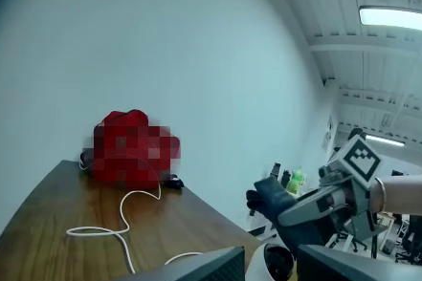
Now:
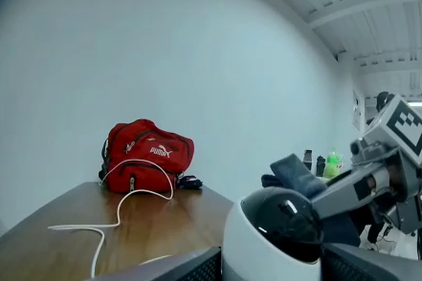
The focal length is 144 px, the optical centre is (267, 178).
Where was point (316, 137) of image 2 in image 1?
[288, 152]
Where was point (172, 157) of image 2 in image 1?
[161, 155]
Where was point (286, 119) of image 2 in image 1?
[264, 132]
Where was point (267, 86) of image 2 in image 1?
[256, 98]
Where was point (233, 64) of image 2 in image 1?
[232, 71]
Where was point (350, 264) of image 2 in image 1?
on the gripper
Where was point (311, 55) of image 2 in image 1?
[303, 77]
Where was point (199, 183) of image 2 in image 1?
[181, 183]
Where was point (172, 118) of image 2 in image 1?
[163, 112]
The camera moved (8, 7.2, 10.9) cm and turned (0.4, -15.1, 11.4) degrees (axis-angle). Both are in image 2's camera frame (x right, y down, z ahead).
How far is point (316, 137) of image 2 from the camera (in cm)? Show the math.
Same point in image 1: (288, 152)
Lens distortion: small
With the camera's turn undone = (288, 152) rotated by (-0.4, 15.1, -11.4) degrees = (323, 143)
Parallax in x = 323 − 316 = 7 px, too small to triangulate
Depth ≈ 172.9 cm
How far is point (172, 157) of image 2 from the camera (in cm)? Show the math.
Same point in image 1: (161, 155)
Lens distortion: too large to triangulate
Depth ≈ 51.7 cm
